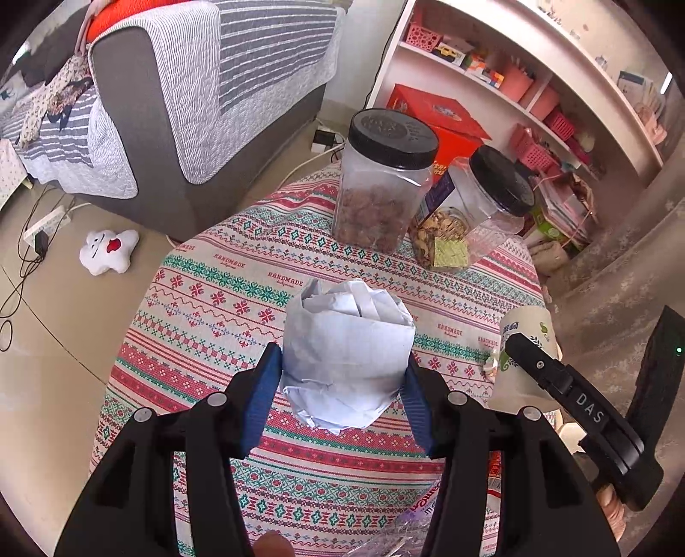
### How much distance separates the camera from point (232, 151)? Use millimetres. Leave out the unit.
437

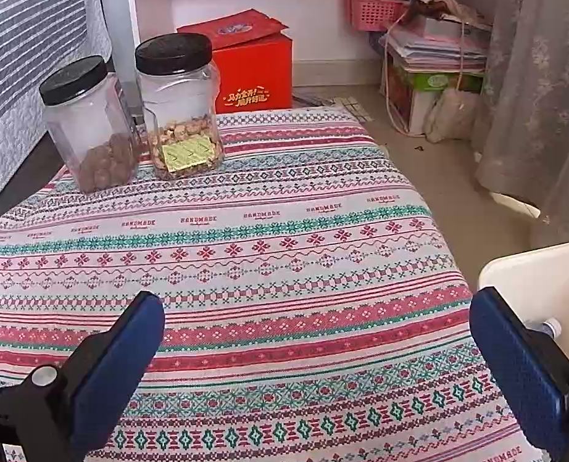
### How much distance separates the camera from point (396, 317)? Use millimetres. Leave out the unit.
322

